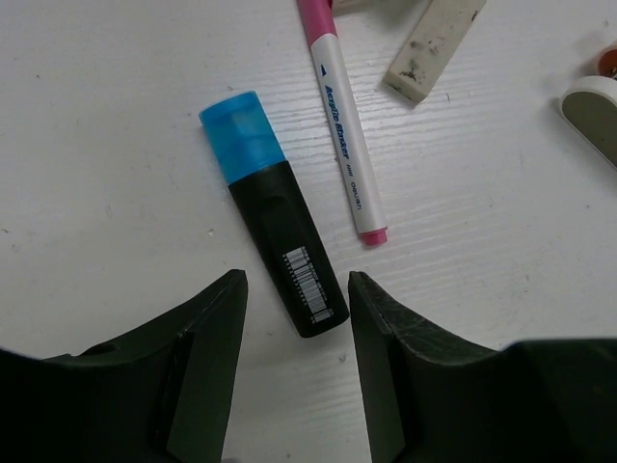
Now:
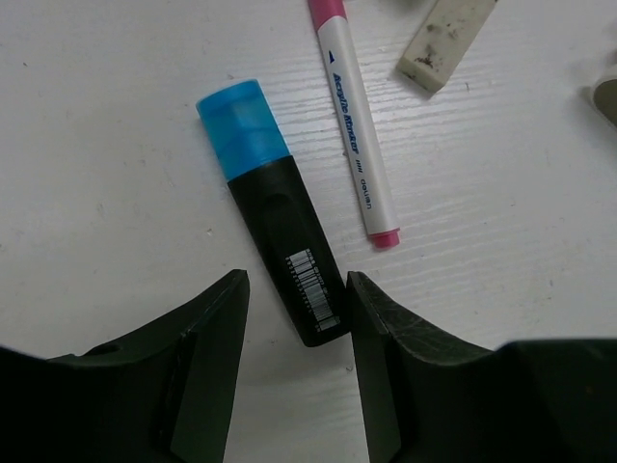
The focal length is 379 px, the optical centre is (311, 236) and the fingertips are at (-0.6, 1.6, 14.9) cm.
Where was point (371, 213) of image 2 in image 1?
[361, 214]
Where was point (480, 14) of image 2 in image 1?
[458, 32]
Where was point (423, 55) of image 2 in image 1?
[407, 69]
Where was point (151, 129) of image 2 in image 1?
[156, 137]
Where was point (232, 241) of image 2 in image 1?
[232, 240]
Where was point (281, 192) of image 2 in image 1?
[278, 194]
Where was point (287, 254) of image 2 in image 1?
[284, 251]
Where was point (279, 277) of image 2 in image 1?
[276, 273]
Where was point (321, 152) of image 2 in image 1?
[314, 158]
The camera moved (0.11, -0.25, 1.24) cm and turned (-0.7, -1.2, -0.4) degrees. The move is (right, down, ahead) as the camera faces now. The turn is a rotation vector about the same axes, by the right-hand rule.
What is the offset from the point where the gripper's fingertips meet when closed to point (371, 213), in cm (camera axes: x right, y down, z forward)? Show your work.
Match in image 1: (361, 214)
Lens distortion: small
Without the rotation = (361, 214) rotated by (0.7, 1.2, 0.4) degrees = (369, 210)
Shift in y = 210 - 213 = -3 px, too small to triangulate
Depth: about 15.2 cm
Right of the camera = (x - centre x) * depth / focal length = (371 - 311) * 15.2 / 379 = 2.4 cm
Down from the camera = (y - centre y) * depth / focal length = (213 - 236) * 15.2 / 379 = -0.9 cm
Offset = (right, down, depth) - fingertips = (2.4, -0.9, 15.2) - (-0.6, 1.6, 14.9) = (3.0, -2.5, 0.3) cm
Would closing now pinch that exact spot? no
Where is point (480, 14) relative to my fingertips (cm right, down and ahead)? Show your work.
Match in image 1: (458, 32)
Lens distortion: small
Without the rotation = (458, 32) rotated by (0.7, 1.2, 0.4) degrees = (470, 25)
Shift in y = 25 - 14 = 11 px
Pixels from centre = 25 - 236 = -211 px
Depth = (focal length * move down - pixels from centre * move ahead) / shift = (379 * (-0.25) - (-211) * 1.24) / 11 = (-94.75 - (-261.64)) / 11 = 166.89 / 11 = 15.2 cm
Right of the camera: about 6.9 cm
Down from the camera: about -9.0 cm
Offset = (right, down, depth) - fingertips = (6.9, -9.0, 15.2) - (-0.6, 1.6, 14.9) = (7.5, -10.6, 0.3) cm
Would closing now pinch that exact spot? no
